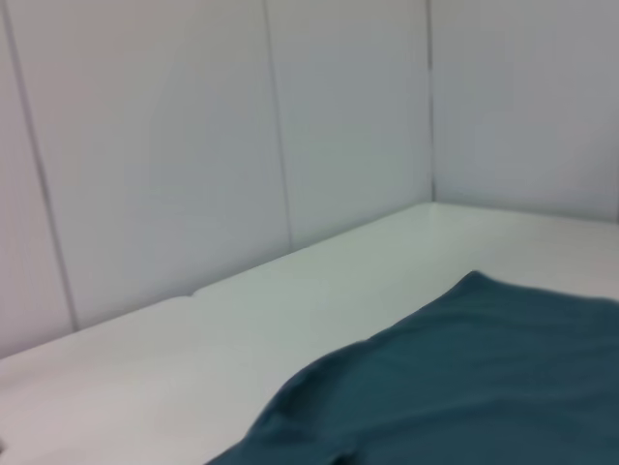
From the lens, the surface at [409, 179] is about 1229 mm away.
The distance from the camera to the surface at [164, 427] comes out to 553 mm.
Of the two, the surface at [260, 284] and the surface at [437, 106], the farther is the surface at [437, 106].
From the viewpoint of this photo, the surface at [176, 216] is 889 mm away.
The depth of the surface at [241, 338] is 723 mm.
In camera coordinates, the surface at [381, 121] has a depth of 1138 mm.
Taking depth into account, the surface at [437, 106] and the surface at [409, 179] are 159 mm apart.
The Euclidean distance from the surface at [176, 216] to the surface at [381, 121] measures 463 mm.
